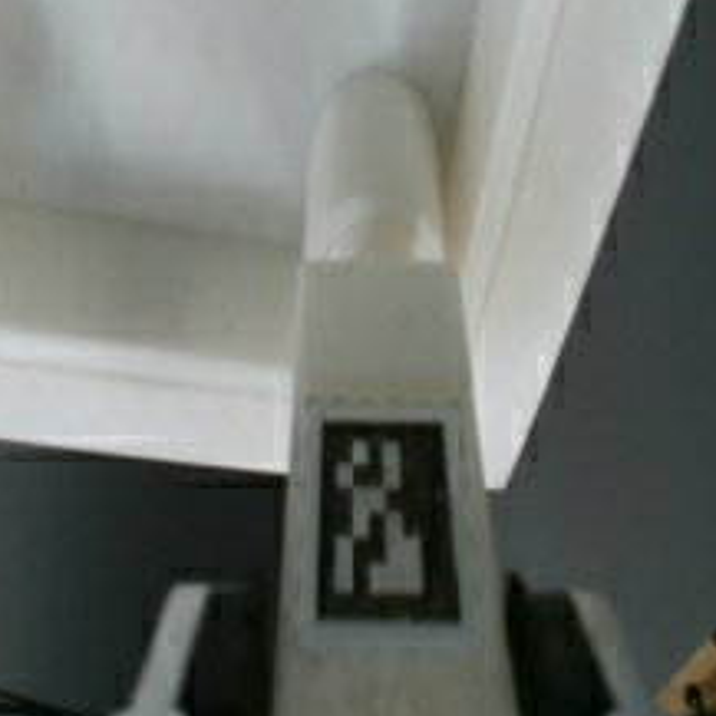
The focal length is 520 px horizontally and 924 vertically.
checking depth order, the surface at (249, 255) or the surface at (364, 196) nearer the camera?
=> surface at (364, 196)
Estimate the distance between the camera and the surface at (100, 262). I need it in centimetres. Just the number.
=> 13.9
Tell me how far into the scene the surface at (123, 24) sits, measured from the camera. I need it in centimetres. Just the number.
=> 12.0
